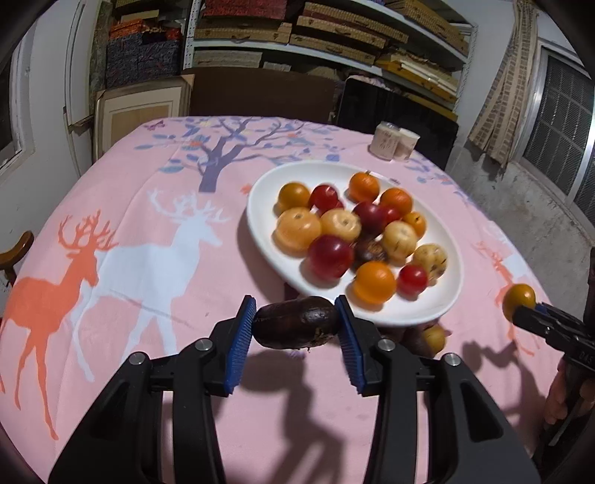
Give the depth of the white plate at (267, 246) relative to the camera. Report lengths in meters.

Its depth is about 0.191 meters.

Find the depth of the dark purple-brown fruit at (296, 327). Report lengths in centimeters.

The depth is 9.6 centimeters.

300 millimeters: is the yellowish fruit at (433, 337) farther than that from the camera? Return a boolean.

false

